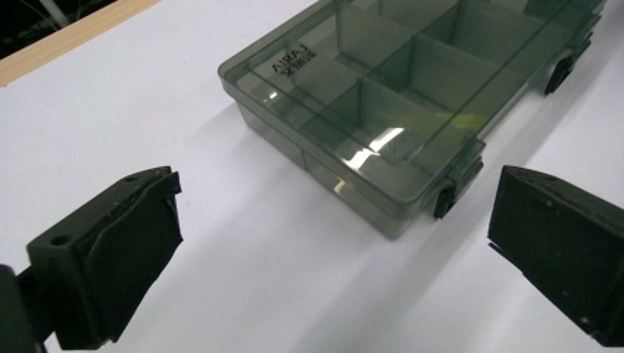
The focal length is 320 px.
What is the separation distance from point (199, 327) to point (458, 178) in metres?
0.139

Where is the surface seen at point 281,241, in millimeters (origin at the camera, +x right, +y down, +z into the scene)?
(-16, 35, 172)

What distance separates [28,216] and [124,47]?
0.170m

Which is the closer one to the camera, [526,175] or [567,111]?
[526,175]

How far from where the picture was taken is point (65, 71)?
0.281m

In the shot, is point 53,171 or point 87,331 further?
point 53,171

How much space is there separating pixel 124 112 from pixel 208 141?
0.081m

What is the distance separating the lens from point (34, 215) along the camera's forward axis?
0.199 metres

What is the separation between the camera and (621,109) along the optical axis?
0.633 feet

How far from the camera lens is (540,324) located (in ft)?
0.449

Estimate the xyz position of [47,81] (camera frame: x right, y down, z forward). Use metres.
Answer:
(-0.229, -0.082, 0.274)

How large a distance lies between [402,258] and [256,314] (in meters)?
0.076

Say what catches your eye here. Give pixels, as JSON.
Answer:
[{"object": "box", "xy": [412, 96]}]

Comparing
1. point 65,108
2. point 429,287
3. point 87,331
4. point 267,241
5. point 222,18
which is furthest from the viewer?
point 222,18

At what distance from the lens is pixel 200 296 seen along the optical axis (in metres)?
0.161

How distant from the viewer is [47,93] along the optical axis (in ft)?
0.872

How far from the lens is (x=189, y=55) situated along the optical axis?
27.3 centimetres

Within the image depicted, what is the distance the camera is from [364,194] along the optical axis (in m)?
0.140
